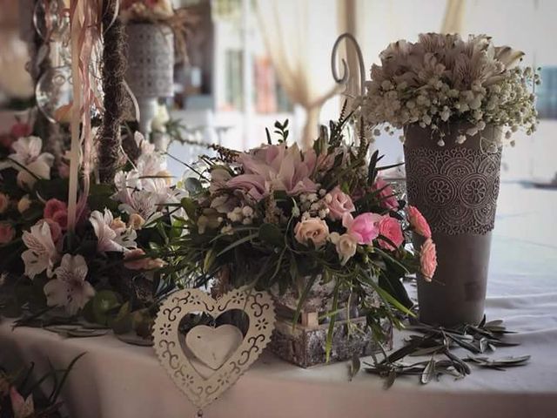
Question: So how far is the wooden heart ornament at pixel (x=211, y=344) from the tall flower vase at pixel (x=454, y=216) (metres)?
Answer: 0.39 m

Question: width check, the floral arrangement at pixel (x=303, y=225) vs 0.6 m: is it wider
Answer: no

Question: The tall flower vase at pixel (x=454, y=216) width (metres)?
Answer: 0.12 m

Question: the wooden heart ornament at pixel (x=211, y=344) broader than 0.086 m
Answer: yes

